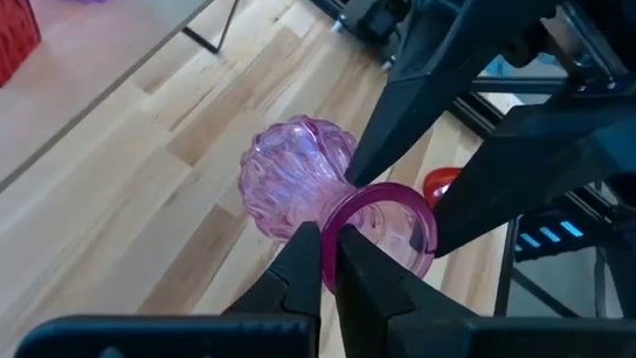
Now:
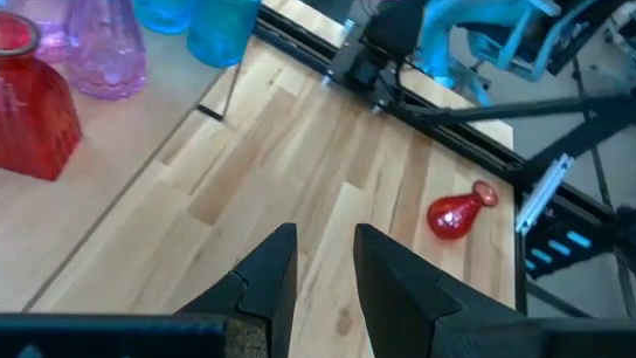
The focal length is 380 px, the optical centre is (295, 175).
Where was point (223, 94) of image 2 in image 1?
[221, 23]
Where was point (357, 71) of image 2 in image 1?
[371, 20]
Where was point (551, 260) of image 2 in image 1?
[539, 245]
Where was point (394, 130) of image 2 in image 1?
hidden
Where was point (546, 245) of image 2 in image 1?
[537, 230]
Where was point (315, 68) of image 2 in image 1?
[326, 10]
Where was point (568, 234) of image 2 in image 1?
[562, 223]
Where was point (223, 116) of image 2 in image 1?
[219, 49]
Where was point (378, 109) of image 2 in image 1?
[388, 65]
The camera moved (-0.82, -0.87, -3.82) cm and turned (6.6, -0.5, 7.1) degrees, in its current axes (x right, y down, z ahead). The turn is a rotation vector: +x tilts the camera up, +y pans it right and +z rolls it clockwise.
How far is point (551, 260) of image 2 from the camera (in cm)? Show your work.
Match in image 1: (539, 245)
Lens distortion: small
Corrected for the turn = (539, 245) rotated by (-6.6, 0.5, -7.1) degrees = (559, 260)
Disparity in x = 559 - 551 = 8 px, too small to triangulate
Depth by eye ≈ 80.6 cm
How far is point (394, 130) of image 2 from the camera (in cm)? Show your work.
Match in image 1: hidden, so can't triangulate
Depth by eye ≈ 69.4 cm
